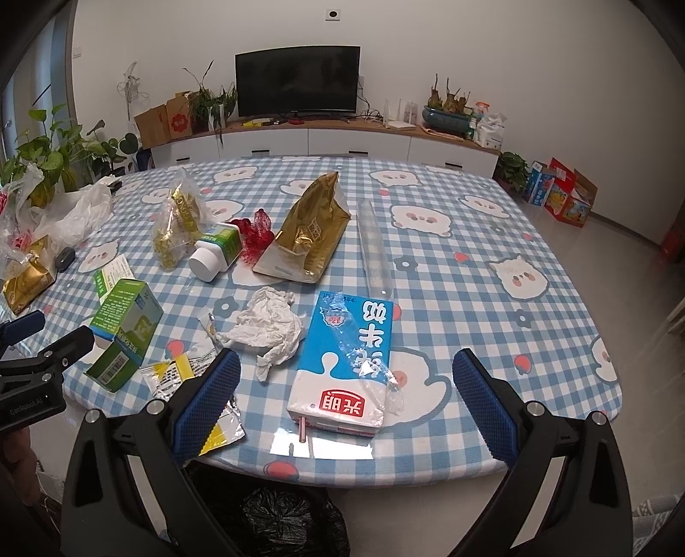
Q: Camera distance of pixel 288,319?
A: Estimated at 0.218 m.
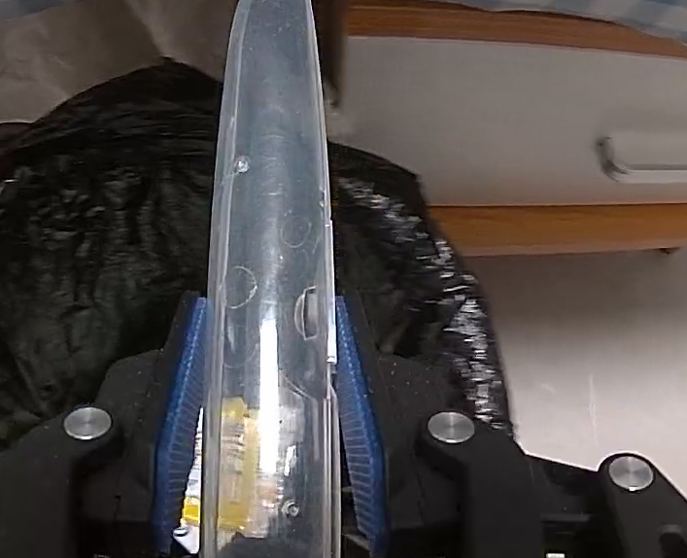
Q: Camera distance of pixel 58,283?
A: Estimated at 0.316 m.
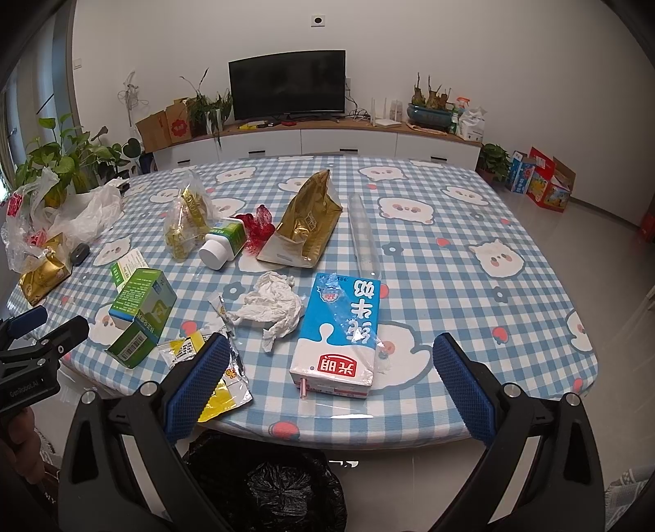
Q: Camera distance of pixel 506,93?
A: Estimated at 1.173 m.
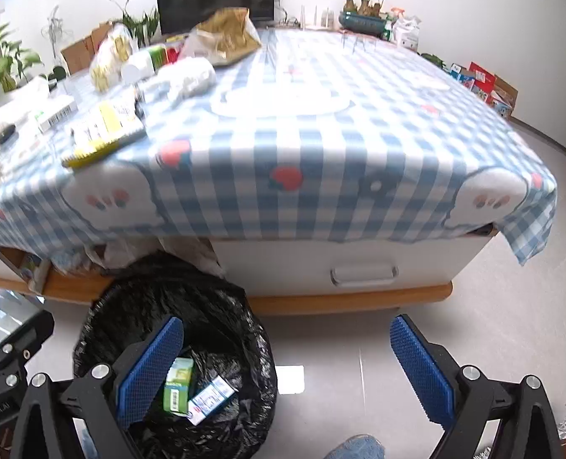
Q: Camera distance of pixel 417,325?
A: Estimated at 0.532 m.
